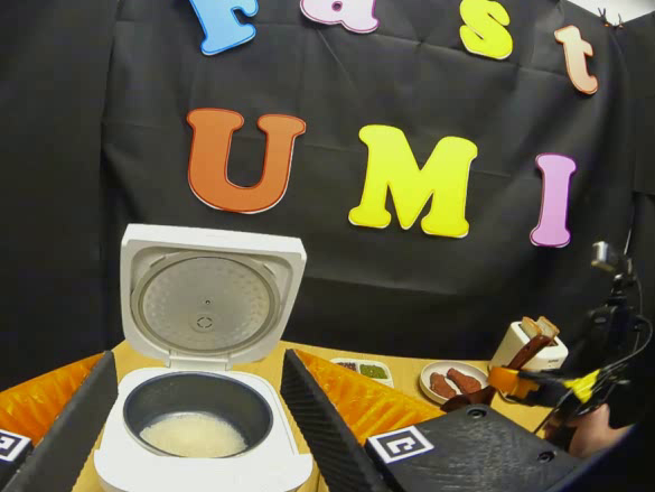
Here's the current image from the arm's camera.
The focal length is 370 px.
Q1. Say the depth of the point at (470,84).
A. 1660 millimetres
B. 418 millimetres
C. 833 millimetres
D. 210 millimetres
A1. C.

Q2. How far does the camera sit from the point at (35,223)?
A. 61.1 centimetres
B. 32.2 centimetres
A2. A.

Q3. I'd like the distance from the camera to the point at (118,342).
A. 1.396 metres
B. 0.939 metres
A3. B.

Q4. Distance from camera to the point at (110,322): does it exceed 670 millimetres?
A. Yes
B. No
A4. A.

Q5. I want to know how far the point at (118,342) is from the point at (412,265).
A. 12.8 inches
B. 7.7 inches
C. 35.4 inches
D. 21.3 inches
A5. C.

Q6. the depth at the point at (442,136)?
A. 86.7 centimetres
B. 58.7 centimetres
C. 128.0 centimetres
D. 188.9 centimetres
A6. A.

